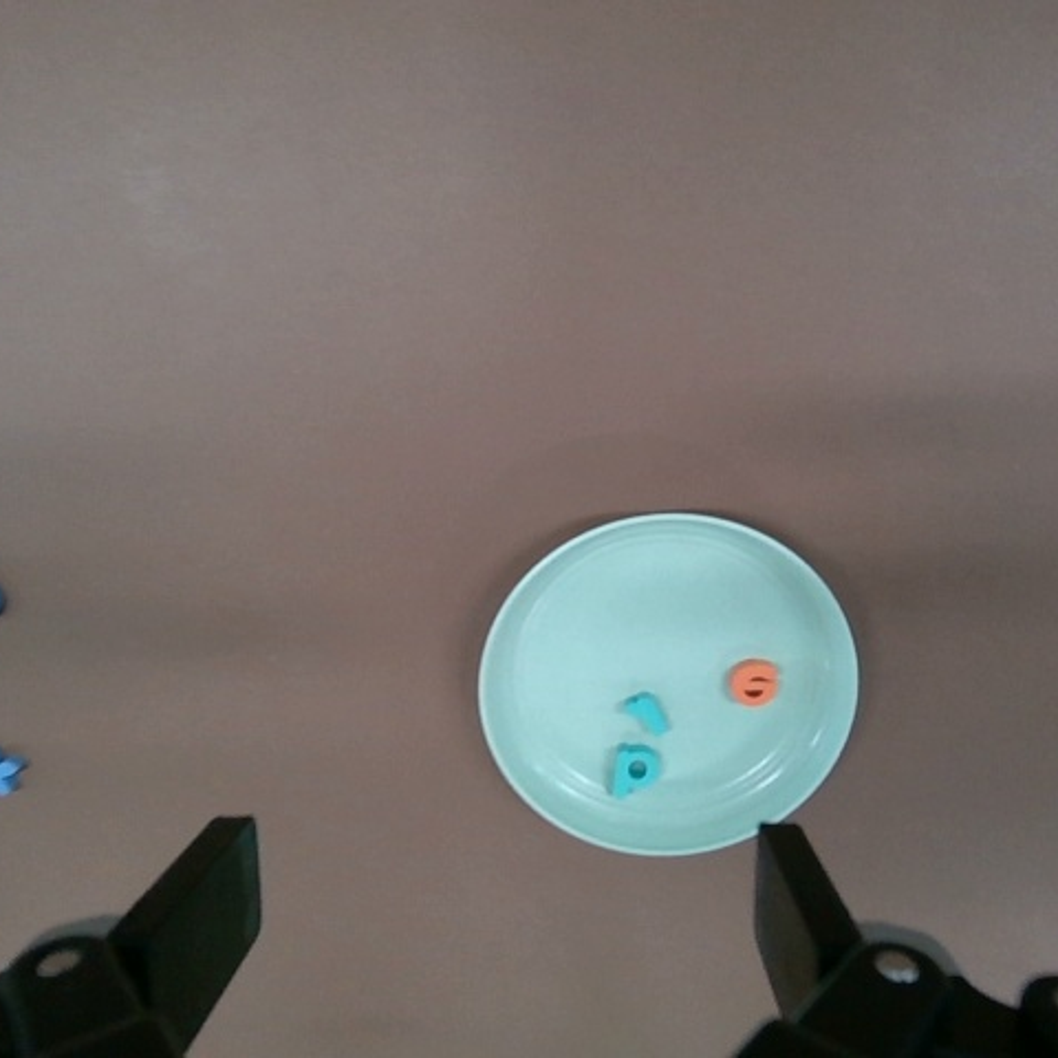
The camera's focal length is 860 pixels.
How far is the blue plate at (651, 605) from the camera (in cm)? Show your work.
True size: about 19.6 cm
Edges: (481, 684), (856, 684)
Size in pixels = 856 - 481 = 375 px
Distance = focal length * true size / size in pixels = 860 * 19.6 / 375 = 44.9 cm
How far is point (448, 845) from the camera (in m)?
0.510
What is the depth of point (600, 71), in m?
0.386
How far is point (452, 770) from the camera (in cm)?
49.5
